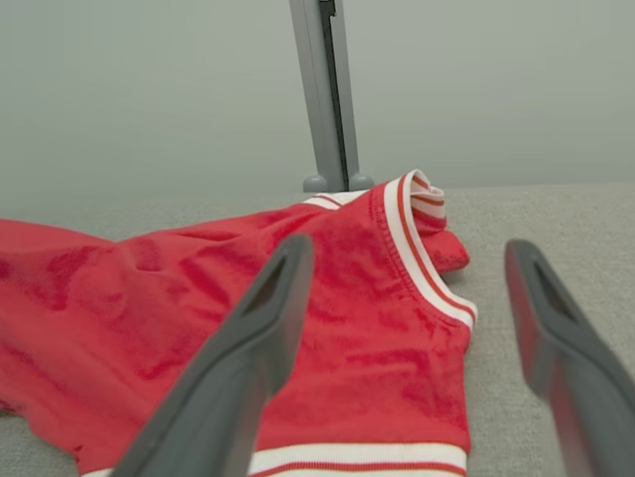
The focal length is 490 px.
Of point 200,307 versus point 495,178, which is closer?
point 200,307

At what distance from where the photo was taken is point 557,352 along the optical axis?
0.077m

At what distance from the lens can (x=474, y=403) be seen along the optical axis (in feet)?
0.749

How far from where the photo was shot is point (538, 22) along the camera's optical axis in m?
0.572

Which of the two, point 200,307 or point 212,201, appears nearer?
point 200,307

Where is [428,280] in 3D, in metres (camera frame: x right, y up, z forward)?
(0.063, -0.024, 0.277)

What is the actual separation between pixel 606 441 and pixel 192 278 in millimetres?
271

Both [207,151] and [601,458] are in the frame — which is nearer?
[601,458]

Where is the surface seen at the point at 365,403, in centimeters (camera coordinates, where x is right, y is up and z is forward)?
(2.3, -7.7, 23.2)

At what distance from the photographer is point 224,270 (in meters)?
0.301

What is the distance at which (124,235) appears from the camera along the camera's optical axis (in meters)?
0.448

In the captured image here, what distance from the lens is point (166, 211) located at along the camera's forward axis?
486 millimetres

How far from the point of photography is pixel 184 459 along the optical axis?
0.067 metres

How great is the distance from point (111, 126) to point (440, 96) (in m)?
0.483

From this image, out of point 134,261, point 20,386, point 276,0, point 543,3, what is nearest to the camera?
point 20,386

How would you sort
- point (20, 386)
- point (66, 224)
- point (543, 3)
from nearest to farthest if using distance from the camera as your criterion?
point (20, 386) < point (66, 224) < point (543, 3)

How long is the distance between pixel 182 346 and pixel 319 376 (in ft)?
0.253

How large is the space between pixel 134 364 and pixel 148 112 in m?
0.560

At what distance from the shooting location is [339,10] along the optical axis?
626mm

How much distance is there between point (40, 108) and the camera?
794 mm

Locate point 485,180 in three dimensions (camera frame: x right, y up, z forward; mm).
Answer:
(251, 88, 704)

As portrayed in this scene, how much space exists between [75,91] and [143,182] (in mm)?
155

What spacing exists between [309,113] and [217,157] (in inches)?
6.28
